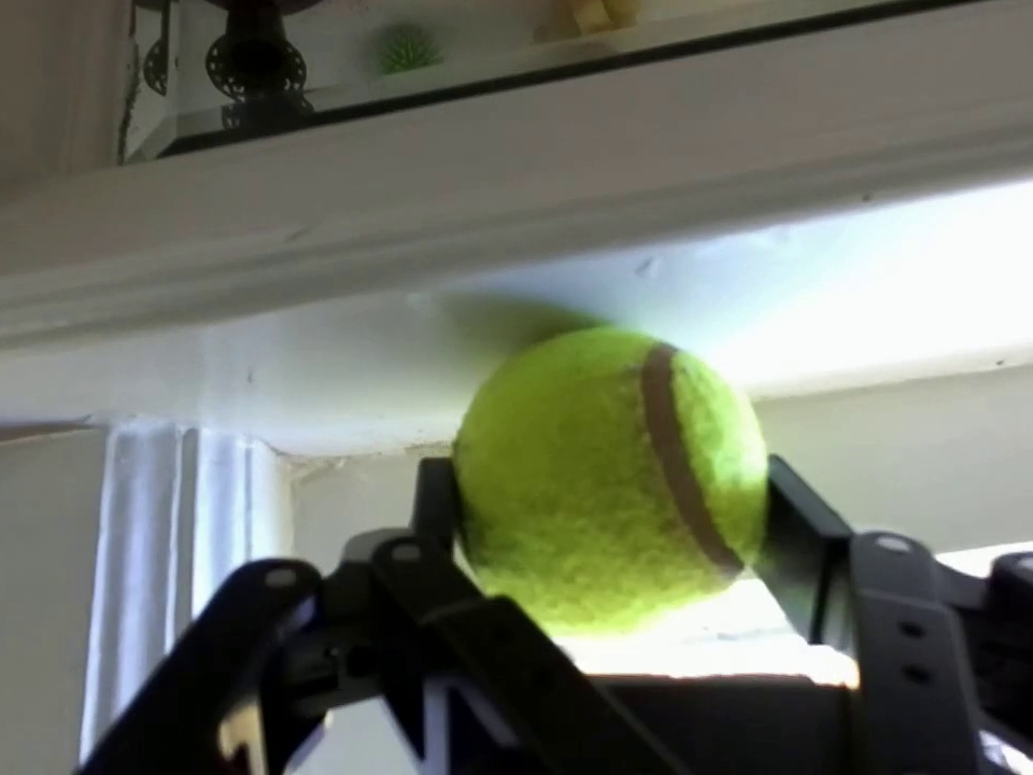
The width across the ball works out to six centimetres.
